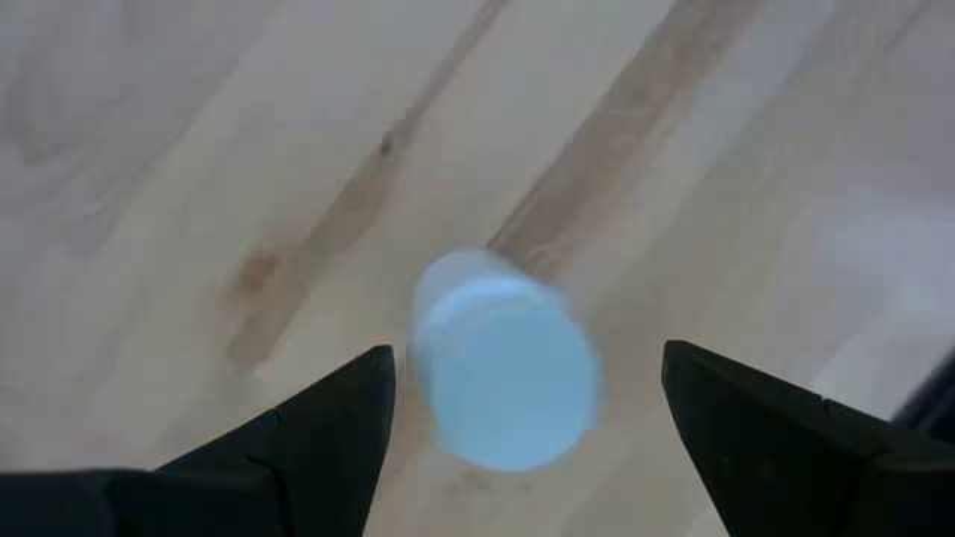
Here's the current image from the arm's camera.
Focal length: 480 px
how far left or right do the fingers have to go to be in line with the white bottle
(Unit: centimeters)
left by 0.4
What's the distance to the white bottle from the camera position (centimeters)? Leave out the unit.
9.8
